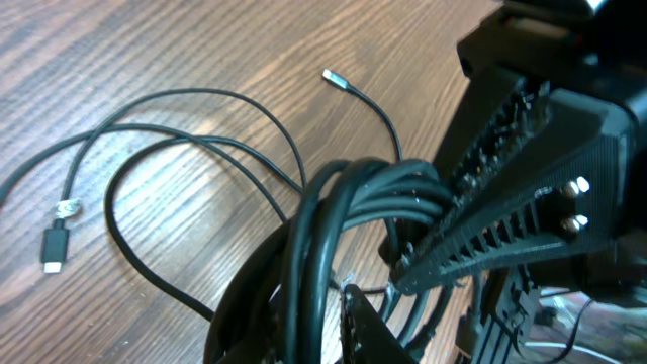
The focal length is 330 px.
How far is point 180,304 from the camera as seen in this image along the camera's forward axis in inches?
9.44

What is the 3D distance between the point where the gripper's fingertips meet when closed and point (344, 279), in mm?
228

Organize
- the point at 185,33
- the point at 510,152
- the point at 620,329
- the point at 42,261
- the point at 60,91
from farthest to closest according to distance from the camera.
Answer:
1. the point at 620,329
2. the point at 185,33
3. the point at 60,91
4. the point at 42,261
5. the point at 510,152

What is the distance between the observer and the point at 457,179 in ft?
0.36

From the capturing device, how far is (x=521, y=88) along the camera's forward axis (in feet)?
0.34

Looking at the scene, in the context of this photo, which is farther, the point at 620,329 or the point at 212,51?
the point at 620,329

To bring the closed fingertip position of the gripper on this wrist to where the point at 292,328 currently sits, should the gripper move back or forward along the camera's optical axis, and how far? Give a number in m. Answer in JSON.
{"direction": "back", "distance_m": 0.023}

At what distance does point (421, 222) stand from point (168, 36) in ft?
0.86

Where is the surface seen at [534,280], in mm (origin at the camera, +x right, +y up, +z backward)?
(256, -120, -397)

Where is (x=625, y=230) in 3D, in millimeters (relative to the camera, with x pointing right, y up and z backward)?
(104, -16, -112)

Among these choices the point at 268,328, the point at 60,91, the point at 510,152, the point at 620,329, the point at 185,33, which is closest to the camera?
the point at 268,328

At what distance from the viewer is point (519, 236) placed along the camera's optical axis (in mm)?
120

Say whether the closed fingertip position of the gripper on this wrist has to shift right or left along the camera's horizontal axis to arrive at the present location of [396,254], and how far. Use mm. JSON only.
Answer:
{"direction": "right", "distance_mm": 27}

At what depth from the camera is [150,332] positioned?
227mm

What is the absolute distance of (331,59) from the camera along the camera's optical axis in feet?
1.16

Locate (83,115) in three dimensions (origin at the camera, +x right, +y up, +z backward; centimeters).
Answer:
(-17.0, 4.7, -23.0)

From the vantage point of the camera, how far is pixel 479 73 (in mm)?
114

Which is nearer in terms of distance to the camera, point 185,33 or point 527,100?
point 527,100

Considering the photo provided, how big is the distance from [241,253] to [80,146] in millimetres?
138

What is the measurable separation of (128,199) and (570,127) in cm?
25.5

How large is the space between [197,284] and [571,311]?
1646 millimetres

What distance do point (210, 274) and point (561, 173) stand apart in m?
0.24

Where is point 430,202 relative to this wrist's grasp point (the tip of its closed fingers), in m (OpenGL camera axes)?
(0.036, 0.027, -0.012)

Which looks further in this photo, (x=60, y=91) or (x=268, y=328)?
(x=60, y=91)

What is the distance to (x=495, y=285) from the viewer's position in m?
0.39

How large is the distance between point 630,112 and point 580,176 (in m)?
0.02

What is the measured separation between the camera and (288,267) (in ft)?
0.25
